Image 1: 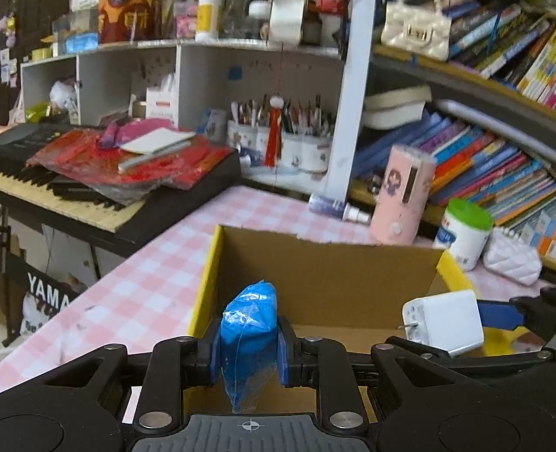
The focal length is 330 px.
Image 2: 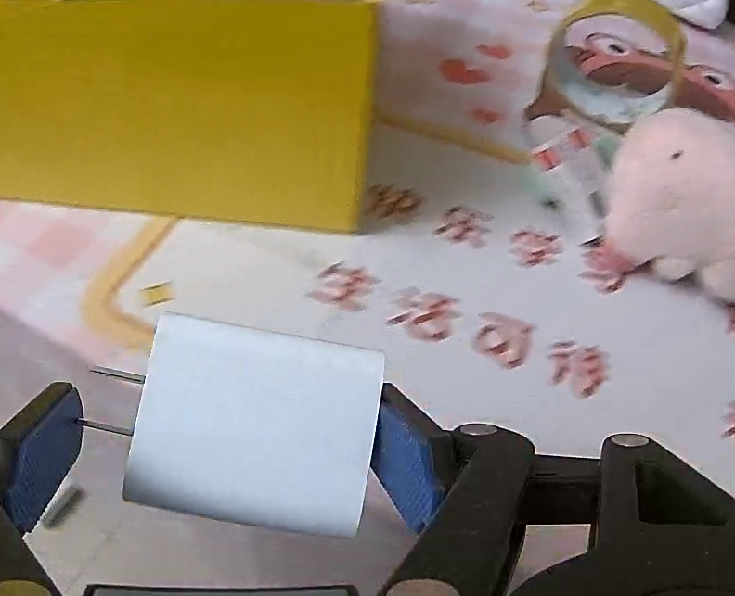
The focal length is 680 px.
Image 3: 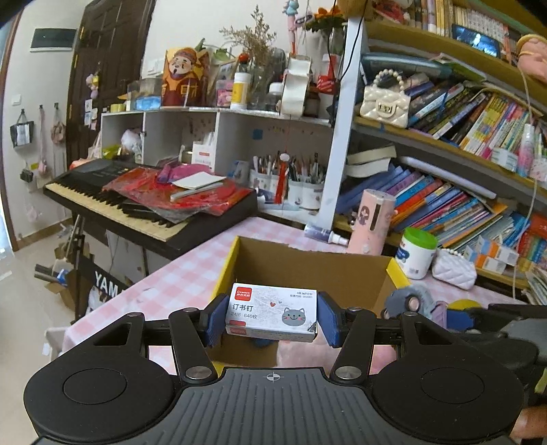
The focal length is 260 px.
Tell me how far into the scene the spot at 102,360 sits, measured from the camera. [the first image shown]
About 7.8 centimeters.
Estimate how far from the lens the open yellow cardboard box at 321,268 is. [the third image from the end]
About 31.7 centimeters.
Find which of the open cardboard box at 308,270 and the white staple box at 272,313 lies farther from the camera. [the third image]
The open cardboard box.
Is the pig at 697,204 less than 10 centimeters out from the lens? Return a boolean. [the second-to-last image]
False
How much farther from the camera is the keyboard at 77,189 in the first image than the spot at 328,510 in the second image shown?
37.6 centimeters.
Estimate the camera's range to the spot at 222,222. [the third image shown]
About 62.5 centimeters.
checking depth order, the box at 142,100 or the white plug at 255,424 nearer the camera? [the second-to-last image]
The white plug.
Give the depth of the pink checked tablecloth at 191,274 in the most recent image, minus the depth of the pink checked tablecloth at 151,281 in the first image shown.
6.6 centimeters.
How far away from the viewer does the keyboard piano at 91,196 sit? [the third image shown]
About 70.2 centimeters.
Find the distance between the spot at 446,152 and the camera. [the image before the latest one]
About 38.6 centimeters.
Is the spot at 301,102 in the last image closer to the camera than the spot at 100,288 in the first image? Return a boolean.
False
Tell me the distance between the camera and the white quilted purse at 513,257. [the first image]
About 47.9 centimeters.
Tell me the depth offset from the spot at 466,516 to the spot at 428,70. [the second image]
About 36.8 centimeters.
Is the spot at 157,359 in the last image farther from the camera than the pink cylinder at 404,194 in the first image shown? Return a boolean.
False
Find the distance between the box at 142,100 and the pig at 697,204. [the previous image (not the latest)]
About 25.2 centimeters.
